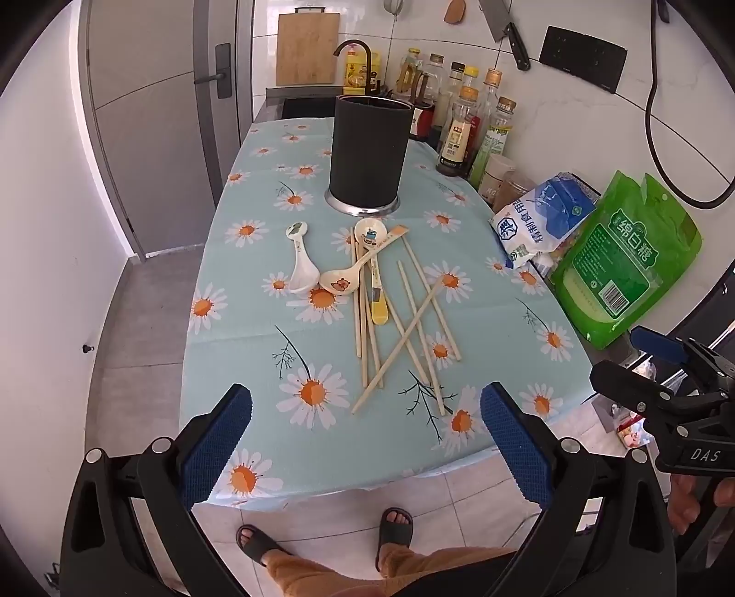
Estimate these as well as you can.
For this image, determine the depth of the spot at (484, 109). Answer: It's about 0.420 m away.
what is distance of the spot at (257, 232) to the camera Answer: 0.355 m, roughly.
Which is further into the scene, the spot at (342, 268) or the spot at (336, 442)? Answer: The more distant is the spot at (342, 268).
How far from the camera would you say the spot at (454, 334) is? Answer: It's about 0.292 m away.
